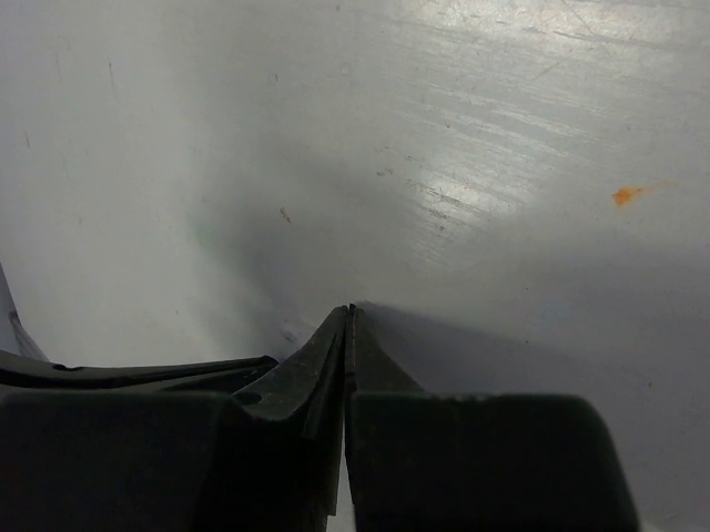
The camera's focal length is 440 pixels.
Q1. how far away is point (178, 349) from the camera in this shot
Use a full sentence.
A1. The range from the camera to point (178, 349) is 0.263m.

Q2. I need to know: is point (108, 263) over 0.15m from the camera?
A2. Yes

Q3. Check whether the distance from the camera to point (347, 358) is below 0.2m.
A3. Yes

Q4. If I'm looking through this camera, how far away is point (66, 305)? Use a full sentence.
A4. The depth of point (66, 305) is 0.399m.

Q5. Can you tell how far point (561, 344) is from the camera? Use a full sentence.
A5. The distance from the camera to point (561, 344) comes out to 0.107m.

